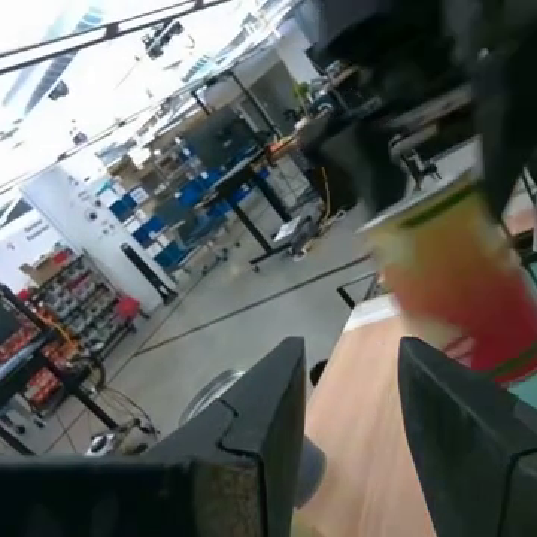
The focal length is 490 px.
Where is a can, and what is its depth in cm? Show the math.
Pixel: (448, 260)
Edges: (414, 197), (510, 382)
Size in pixels = sqrt((510 - 414)^2 + (382 - 197)^2) = 208 px
Actual size ≈ 10.3 cm
Depth = focal length * actual size / size in pixels = 490 * 10.3 / 208 = 24.3 cm
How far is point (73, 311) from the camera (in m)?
5.25
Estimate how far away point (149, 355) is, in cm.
487.2
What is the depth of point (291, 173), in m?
5.14
